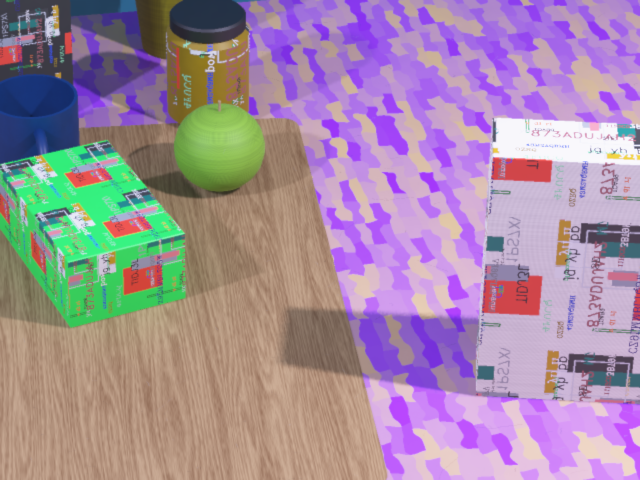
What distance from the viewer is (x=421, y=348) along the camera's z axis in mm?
1984

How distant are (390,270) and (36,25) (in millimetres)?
421

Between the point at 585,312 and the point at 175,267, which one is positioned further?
the point at 175,267

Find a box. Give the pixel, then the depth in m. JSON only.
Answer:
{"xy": [91, 233], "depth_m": 1.997}

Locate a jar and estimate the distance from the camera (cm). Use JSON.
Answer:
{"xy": [206, 56], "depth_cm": 222.0}

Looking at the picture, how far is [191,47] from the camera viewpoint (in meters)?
2.22

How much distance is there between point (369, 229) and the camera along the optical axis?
2134 mm

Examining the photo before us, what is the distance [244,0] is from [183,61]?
0.34 meters

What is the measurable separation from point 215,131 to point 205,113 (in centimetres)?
2.5

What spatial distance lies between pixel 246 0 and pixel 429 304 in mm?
629

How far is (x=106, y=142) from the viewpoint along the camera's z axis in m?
2.12

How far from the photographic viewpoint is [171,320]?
2.01 m

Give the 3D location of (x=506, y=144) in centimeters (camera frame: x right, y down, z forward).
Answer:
(14.1, -7.2, 182.4)

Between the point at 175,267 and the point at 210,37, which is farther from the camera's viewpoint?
the point at 210,37

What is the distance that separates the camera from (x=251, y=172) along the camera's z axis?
215.8cm

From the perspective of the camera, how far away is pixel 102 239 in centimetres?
198.9

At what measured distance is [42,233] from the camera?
2.01 m

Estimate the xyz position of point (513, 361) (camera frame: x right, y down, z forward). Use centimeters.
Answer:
(15.3, 9.6, 190.9)
